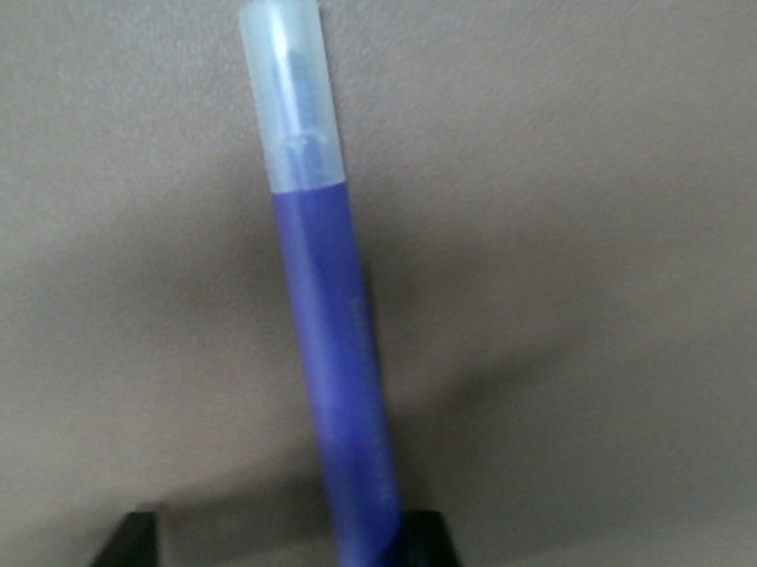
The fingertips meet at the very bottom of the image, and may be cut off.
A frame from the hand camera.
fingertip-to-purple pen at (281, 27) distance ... 4.7in
